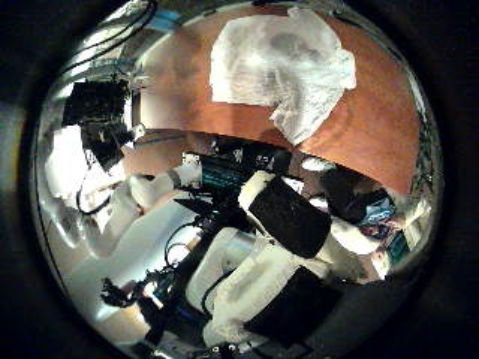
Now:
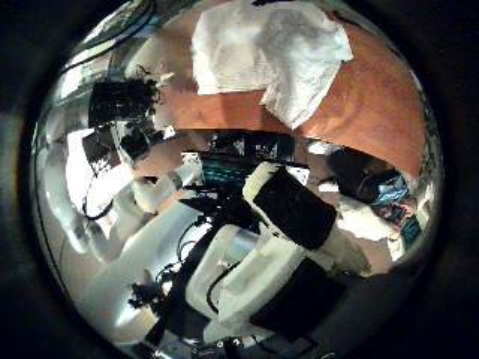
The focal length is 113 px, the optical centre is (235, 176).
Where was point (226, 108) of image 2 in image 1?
[237, 118]
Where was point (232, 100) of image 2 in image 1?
[243, 112]
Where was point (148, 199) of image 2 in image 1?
[146, 196]
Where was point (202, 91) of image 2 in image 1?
[216, 99]
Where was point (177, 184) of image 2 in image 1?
[175, 183]
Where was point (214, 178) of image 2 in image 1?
[211, 182]
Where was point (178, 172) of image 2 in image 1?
[178, 172]
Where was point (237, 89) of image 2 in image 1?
[249, 101]
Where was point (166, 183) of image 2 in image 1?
[165, 181]
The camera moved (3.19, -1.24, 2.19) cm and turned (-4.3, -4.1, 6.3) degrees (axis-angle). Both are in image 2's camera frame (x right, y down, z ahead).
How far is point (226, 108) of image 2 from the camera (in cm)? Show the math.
Same point in image 1: (237, 118)
Lens distortion: too large to triangulate
Estimated depth ≈ 30.7 cm
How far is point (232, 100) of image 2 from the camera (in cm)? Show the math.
Same point in image 1: (243, 112)
Lens distortion: too large to triangulate
Estimated depth ≈ 28.8 cm
